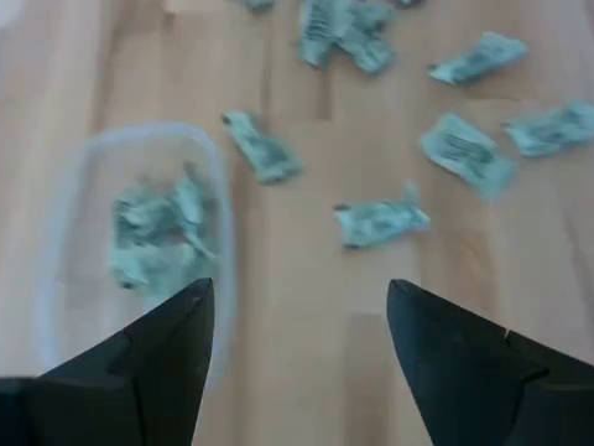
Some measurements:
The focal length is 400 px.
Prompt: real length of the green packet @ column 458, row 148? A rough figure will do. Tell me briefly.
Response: 6 centimeters or so.

